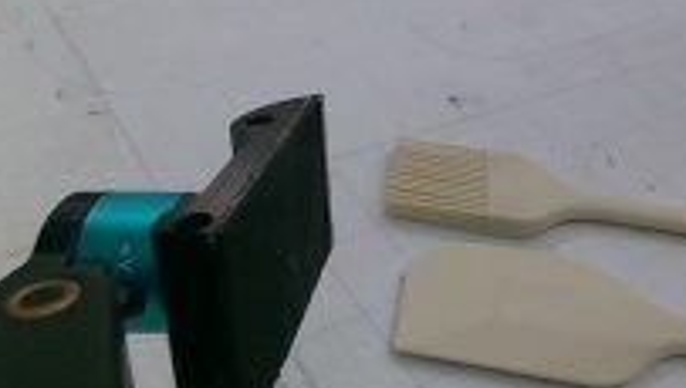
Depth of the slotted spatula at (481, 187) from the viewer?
21.2 centimetres

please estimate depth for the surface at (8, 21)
26.5 centimetres

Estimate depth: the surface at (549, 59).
28.8 centimetres

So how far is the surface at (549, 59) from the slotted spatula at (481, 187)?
10.3 centimetres

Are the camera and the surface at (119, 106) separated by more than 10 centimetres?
yes

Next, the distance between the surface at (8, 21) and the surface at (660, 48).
25.7 centimetres

